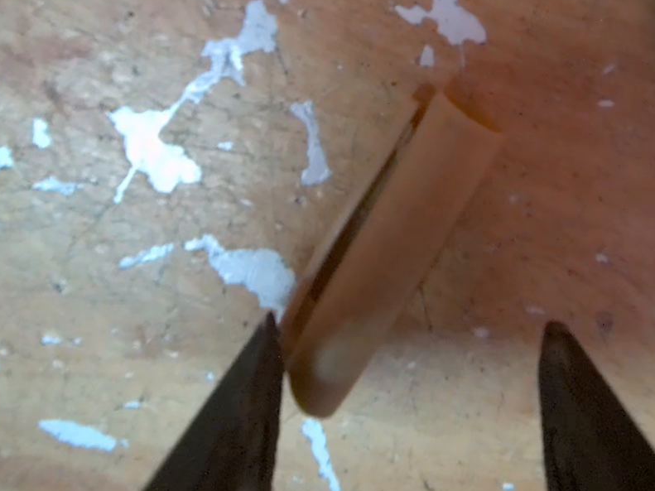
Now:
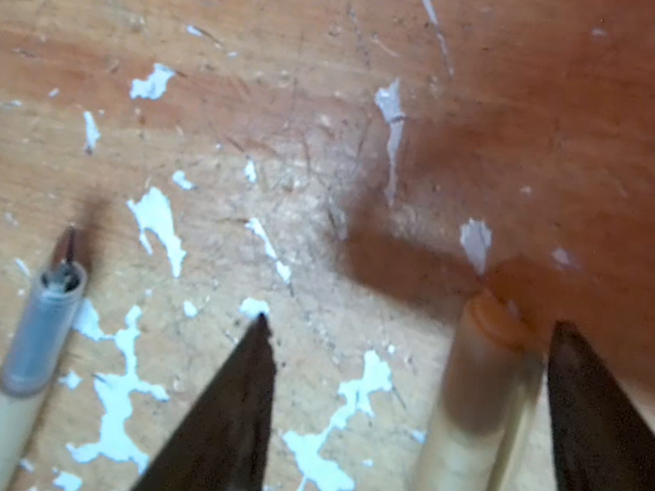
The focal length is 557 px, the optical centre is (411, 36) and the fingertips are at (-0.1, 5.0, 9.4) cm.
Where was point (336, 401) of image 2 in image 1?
[197, 65]
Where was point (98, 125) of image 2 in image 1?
out of view
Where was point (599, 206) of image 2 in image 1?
out of view
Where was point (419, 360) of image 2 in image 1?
[317, 15]
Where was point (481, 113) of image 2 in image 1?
out of view
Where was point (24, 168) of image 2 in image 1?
out of view
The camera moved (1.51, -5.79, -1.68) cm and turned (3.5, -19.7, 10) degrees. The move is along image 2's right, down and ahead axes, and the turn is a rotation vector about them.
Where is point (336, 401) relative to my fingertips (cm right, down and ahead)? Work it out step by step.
Match in image 1: (197, 65)
Lens distortion: small
Without the rotation = (197, 65) rotated by (-3.5, 19.7, -10) degrees = (407, 115)
Disparity in y = 115 - 401 = -286 px
Pixels from centre = 115 - 36 = 79 px
Depth = (focal length * move down - pixels from centre * move ahead) / disparity = (557 * (-5.79) - 79 * (-1.68)) / (-286) = (-3225.03 - (-132.72)) / (-286) = -3092.31 / (-286) = 10.8 cm
Right of the camera ≈ -1.5 cm
Down from the camera ≈ 6.6 cm
Offset = (right, down, depth) - fingertips = (-1.5, 6.6, 10.8) - (-0.1, 5.0, 9.4) = (-1.4, 1.6, 1.4) cm
Between the fingers? no
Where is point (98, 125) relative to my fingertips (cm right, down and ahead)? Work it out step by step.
Match in image 1: out of view, so can't triangulate
Depth ≈ 12.2 cm
Right of the camera ≈ -6.9 cm
Down from the camera ≈ 1.8 cm
Offset = (right, down, depth) - fingertips = (-6.9, 1.8, 12.2) - (-0.1, 5.0, 9.4) = (-6.8, -3.2, 2.8) cm
Between the fingers? no
